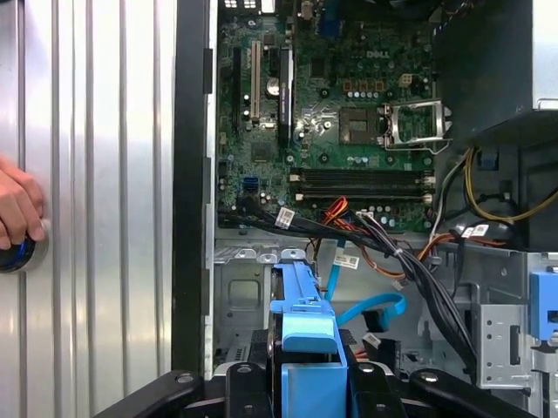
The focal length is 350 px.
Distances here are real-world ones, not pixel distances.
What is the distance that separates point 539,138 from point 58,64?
0.527 metres

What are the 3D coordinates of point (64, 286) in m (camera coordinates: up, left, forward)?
(-0.087, 0.247, 0.400)

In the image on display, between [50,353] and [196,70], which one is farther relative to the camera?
[50,353]

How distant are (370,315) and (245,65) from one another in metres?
0.300

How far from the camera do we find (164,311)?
0.402m

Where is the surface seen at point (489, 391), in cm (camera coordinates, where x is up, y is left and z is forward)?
(-13.8, -16.4, 26.3)

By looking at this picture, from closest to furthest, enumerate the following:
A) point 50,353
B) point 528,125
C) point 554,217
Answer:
point 528,125
point 554,217
point 50,353

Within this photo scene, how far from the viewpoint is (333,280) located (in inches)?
13.64

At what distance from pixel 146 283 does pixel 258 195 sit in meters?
0.167

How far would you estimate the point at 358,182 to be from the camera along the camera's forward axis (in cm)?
38.1

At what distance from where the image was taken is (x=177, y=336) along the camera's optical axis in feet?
0.747

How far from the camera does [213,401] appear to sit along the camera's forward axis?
10.0 cm

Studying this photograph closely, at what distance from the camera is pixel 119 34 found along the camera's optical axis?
0.406 metres

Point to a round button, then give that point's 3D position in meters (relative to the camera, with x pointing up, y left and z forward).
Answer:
(13, 254), at (-0.045, 0.282, 0.366)

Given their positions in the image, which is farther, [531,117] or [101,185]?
[101,185]

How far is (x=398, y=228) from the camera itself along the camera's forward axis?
15.37 inches

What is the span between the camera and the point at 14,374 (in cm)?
39.6

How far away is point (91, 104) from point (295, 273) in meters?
0.347
